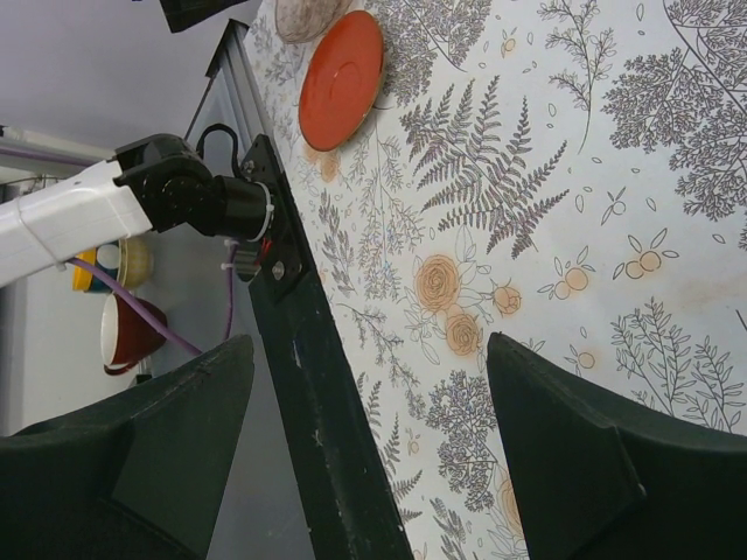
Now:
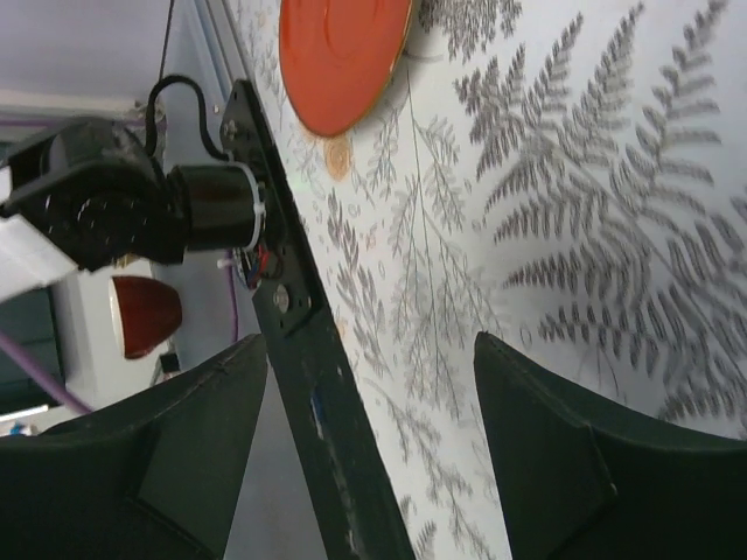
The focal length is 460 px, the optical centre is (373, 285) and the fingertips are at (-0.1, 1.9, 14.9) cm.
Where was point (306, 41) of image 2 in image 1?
[317, 103]
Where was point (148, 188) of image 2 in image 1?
[206, 180]
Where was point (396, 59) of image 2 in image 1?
[370, 105]
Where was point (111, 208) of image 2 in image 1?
[184, 185]
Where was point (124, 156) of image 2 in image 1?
[194, 156]
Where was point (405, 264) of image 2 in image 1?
[368, 218]
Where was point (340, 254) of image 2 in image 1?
[326, 227]
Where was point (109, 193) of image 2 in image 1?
[183, 177]
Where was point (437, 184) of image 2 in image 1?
[388, 169]
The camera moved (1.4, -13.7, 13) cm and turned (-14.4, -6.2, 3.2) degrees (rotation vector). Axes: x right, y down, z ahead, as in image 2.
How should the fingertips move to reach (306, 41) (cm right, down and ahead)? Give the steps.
In image 1: (317, 103)
Lens distortion: small
Corrected for the turn = (317, 103) rotated by (14.4, 6.2, -3.2) degrees = (348, -44)
Parallax in y = -44 - 41 = -85 px
Pixels from centre = -44 - 285 = -329 px
Depth = (focal length * move down - pixels from centre * move ahead) / parallax = (460 * (-13.7) - (-329) * 13) / (-85) = (-6302 - (-4277)) / (-85) = -2025 / (-85) = 23.8 cm
Right of the camera = (x - centre x) * depth / focal length = (306 - 373) * 23.8 / 460 = -3.5 cm
Down from the camera = (y - centre y) * depth / focal length = (41 - 285) * 23.8 / 460 = -12.6 cm
From the fingertips = (right, down, depth) - fingertips = (-3.5, -12.6, 23.8) - (-0.1, 1.9, 14.9) = (-3.4, -14.5, 8.9) cm
Would closing now pinch that exact spot? no
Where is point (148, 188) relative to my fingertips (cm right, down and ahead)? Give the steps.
In image 1: (206, 180)
Lens distortion: small
Corrected for the turn = (206, 180) rotated by (14.4, 6.2, -3.2) degrees = (239, 63)
Parallax in y = 63 - 188 = -125 px
Pixels from centre = 63 - 285 = -222 px
Depth = (focal length * move down - pixels from centre * move ahead) / parallax = (460 * (-13.7) - (-222) * 13) / (-125) = (-6302 - (-2886)) / (-125) = -3416 / (-125) = 27.3 cm
Right of the camera ~ -13.5 cm
Down from the camera ~ -5.8 cm
From the fingertips = (right, down, depth) - fingertips = (-13.5, -5.8, 27.3) - (-0.1, 1.9, 14.9) = (-13.4, -7.7, 12.4) cm
Would closing now pinch that exact spot? no
